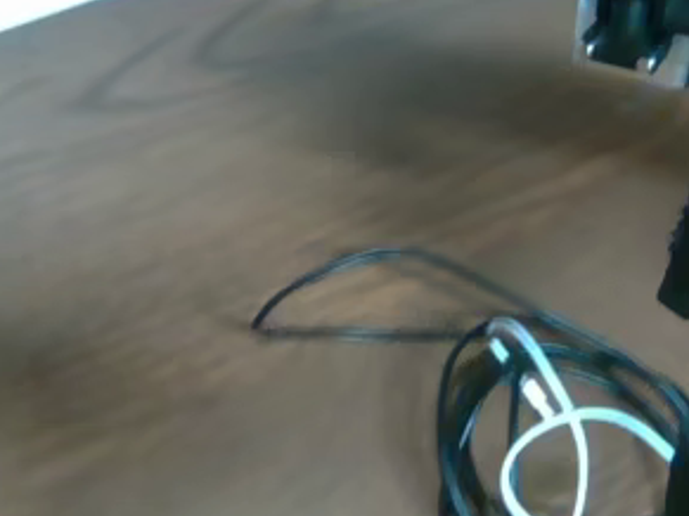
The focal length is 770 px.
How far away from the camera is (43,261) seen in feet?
1.58

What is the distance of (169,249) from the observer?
19.49 inches

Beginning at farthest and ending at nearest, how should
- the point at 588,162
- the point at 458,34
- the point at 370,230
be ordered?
1. the point at 458,34
2. the point at 588,162
3. the point at 370,230

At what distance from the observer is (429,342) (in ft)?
1.57

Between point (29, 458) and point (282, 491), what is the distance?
5.42 inches

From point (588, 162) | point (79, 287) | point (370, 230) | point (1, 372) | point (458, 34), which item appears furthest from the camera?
point (458, 34)

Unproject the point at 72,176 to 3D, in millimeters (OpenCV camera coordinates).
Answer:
(-186, -56, 518)

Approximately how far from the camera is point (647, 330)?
500 millimetres

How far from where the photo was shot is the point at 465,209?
535mm

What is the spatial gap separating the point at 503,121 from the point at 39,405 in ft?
1.24

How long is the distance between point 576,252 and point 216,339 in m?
0.25

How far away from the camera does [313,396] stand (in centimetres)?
45.3

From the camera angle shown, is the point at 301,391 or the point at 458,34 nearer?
the point at 301,391

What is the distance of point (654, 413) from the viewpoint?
18.52 inches

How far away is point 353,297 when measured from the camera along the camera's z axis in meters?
0.49

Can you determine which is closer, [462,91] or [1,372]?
[1,372]

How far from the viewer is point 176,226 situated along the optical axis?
0.50 metres

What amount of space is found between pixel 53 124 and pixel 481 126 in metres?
0.31

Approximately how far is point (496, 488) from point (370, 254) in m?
0.16

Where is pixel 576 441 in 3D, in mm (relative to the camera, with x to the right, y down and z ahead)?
(134, 106, 455)

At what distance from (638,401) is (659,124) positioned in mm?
239

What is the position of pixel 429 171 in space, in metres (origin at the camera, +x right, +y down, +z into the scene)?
(0.061, -0.062, 0.550)

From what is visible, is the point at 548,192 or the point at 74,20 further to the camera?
the point at 74,20
